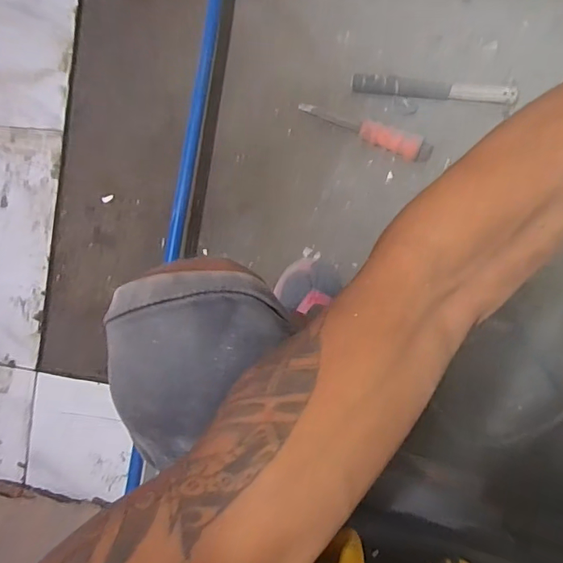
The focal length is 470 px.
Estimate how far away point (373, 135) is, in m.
0.664
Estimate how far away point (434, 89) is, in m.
0.646
